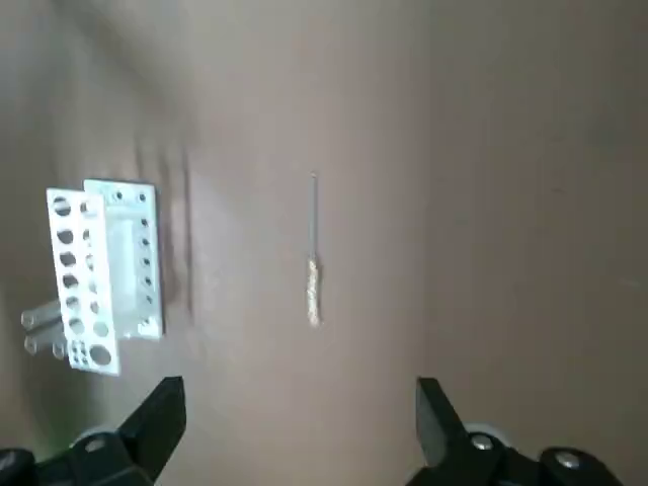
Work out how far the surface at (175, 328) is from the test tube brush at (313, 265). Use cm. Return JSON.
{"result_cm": 22.8}
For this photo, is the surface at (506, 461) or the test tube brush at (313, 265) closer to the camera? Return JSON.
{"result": "surface at (506, 461)"}
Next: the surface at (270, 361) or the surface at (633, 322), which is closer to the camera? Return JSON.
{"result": "surface at (633, 322)"}
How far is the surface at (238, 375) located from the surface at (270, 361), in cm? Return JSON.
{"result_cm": 5.6}
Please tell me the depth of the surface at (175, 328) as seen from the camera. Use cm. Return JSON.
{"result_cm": 55.7}
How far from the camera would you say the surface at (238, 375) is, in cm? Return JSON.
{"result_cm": 55.6}
